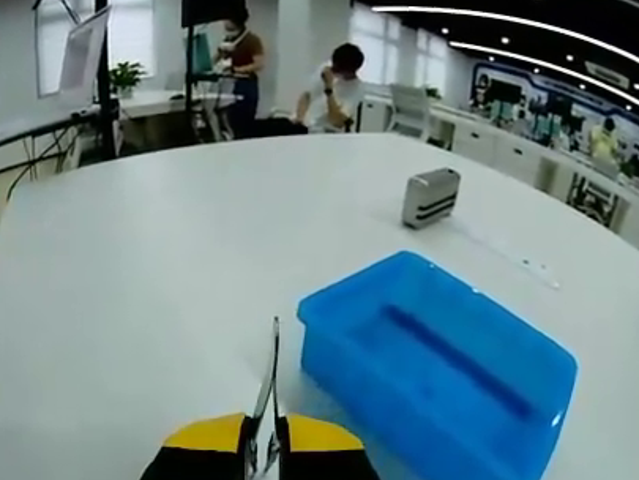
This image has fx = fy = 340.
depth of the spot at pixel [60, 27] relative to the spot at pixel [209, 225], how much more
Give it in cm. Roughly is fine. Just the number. 219
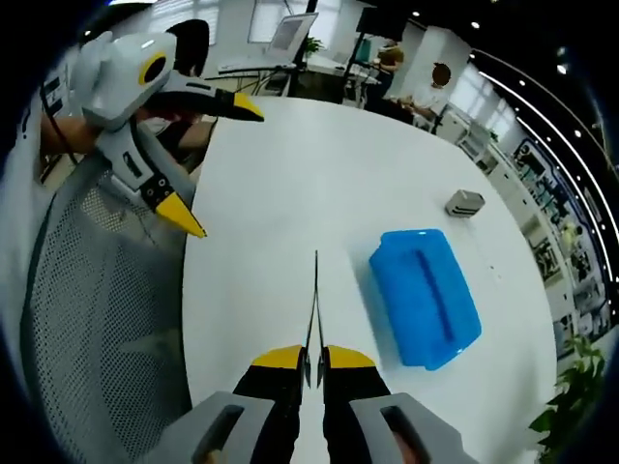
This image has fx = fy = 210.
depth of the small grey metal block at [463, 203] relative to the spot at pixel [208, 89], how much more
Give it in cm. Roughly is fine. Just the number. 21
